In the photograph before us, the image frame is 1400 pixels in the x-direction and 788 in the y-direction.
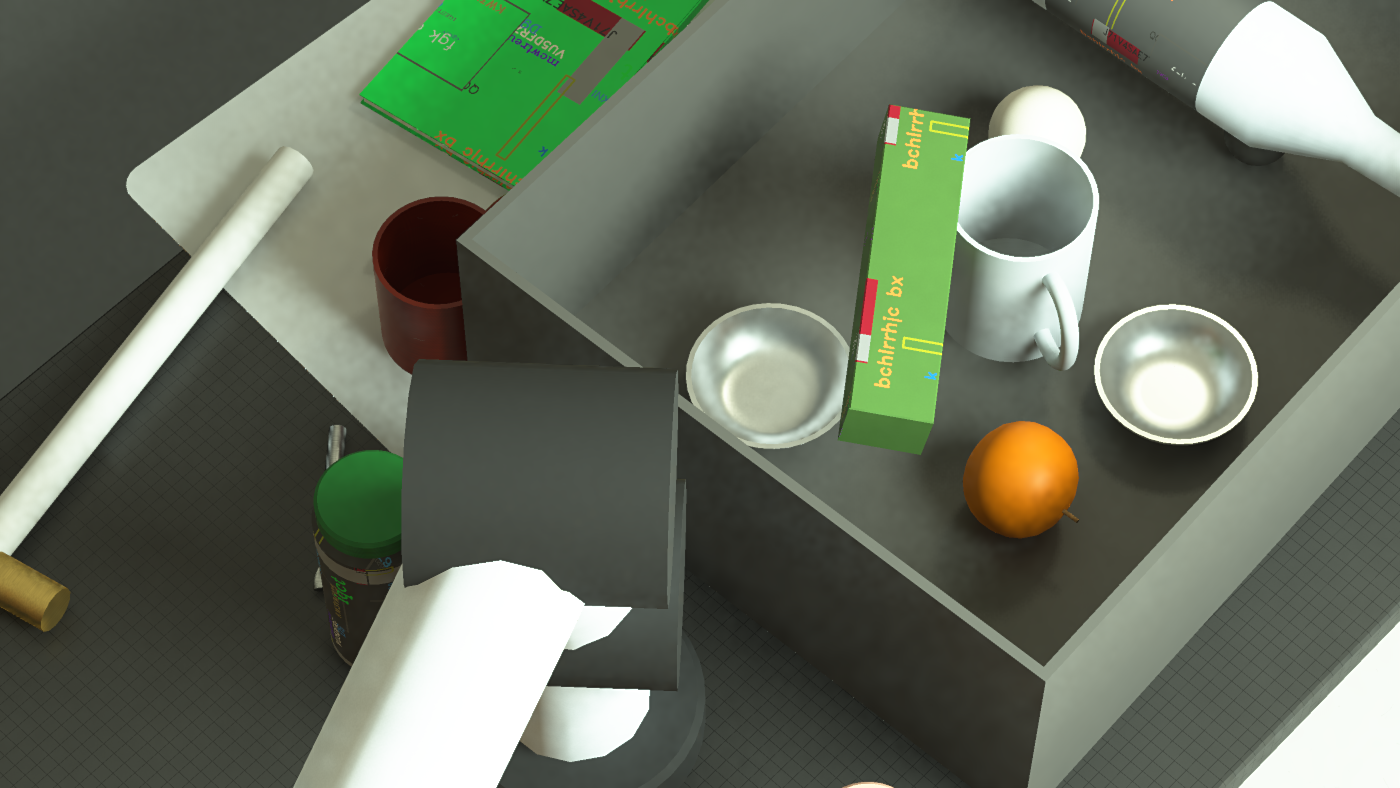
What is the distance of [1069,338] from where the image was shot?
2.166 meters

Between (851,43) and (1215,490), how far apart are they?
46.2cm

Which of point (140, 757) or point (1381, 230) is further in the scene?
point (1381, 230)

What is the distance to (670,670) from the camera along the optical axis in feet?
6.422

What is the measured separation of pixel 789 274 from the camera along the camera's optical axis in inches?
89.51

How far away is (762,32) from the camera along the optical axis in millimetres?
2231

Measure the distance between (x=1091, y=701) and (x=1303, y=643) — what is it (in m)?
0.163

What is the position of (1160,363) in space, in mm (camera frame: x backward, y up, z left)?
(-2238, 17, -263)

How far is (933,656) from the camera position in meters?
2.025

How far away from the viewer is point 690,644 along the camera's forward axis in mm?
2117

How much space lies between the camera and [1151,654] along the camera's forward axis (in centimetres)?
210.2

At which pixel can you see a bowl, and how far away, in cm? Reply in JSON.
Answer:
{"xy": [769, 374], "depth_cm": 223.4}

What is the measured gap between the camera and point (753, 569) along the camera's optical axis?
2111mm

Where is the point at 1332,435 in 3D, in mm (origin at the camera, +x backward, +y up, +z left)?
(-2136, -23, -345)

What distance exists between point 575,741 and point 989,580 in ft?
0.866

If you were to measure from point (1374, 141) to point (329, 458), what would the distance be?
2.019 feet

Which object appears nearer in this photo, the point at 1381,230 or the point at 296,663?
the point at 296,663
